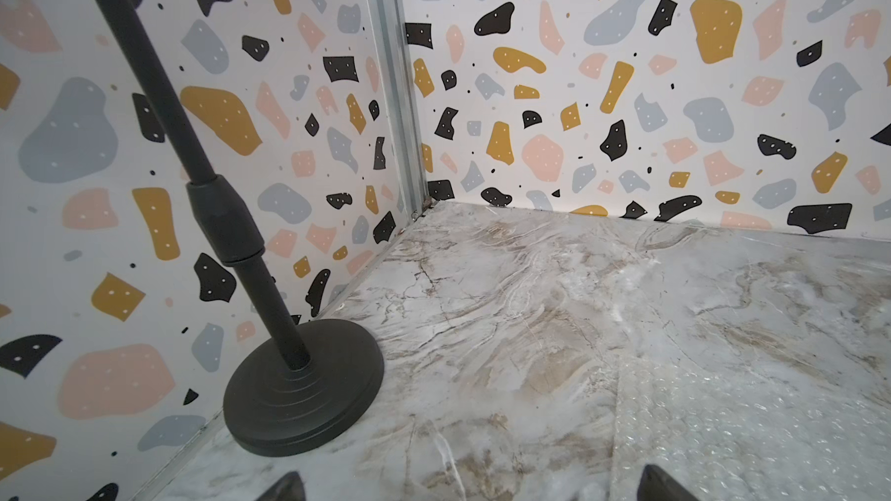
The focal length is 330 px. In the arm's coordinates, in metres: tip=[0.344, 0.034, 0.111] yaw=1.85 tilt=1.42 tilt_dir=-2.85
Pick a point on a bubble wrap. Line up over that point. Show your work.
Bubble wrap: pixel (823, 472)
Spot straight below the gripper: below the image
Error right in the image ≈ 0.196 m
Error up in the image ≈ 0.052 m
Image right, in the arm's axes = (cos(yaw), sin(yaw)) = (cos(1.85), sin(1.85)) = (-0.276, 0.961)
Image up, in the arm's axes = (-sin(yaw), cos(yaw)) = (-0.961, -0.276)
Move = error right × image right + error up × image up = 0.196 × (-0.276, 0.961) + 0.052 × (-0.961, -0.276) = (-0.104, 0.174) m
New position = tip + move = (0.344, 0.034) + (-0.104, 0.174) = (0.240, 0.208) m
Distance to move = √((-0.104)² + 0.174²) = 0.203 m
Lined up before moving (within 0.02 m)? 0.203 ≥ 0.02, so no
